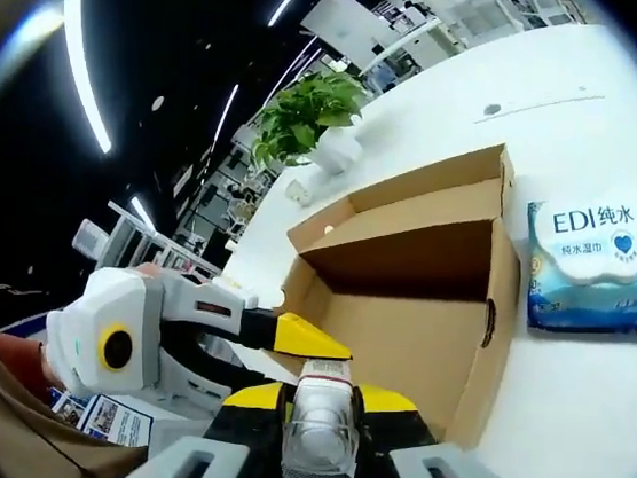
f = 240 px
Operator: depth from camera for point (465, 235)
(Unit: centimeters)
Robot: Approximately 16.1 cm.
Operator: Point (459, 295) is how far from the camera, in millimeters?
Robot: 210 mm.
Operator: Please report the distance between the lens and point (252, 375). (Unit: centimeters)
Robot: Roughly 13.9 cm from the viewpoint.
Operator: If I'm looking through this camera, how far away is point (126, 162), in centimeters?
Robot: Its depth is about 276.3 cm.
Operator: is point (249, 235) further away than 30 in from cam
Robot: yes
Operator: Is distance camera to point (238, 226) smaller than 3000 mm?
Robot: no
